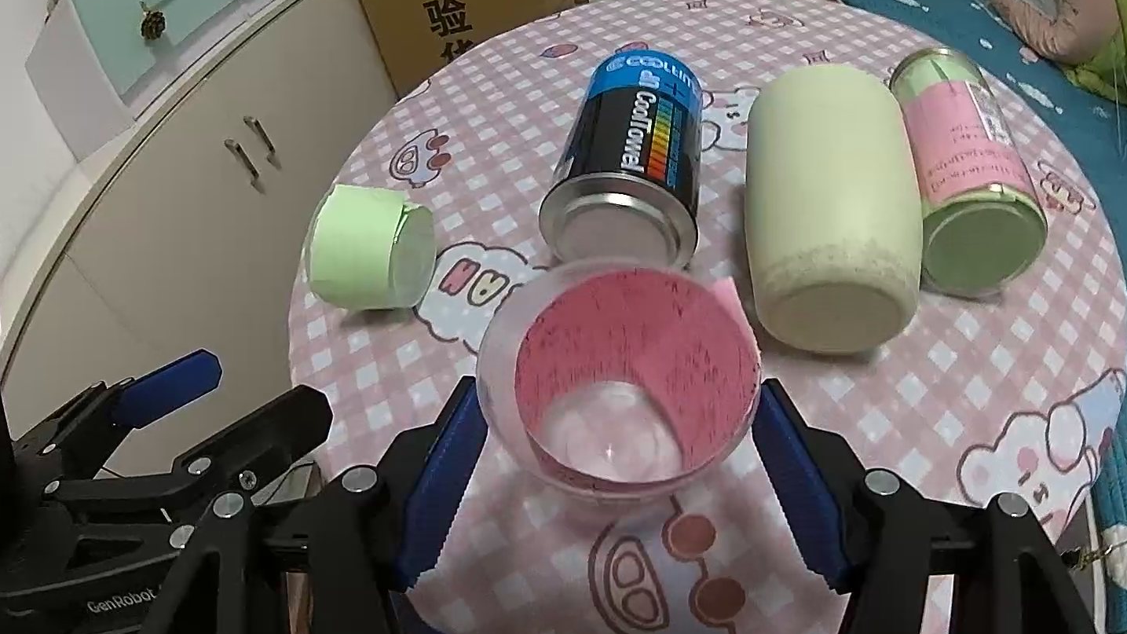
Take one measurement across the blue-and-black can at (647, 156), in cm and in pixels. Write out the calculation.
True span ≈ 5.7 cm
Edges: (563, 152), (699, 160)
Apparent span = √((699 − 563)² + (160 − 152)²) = 136 px
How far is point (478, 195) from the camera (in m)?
0.278
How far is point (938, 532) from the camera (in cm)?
6.2
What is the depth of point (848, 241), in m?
0.139
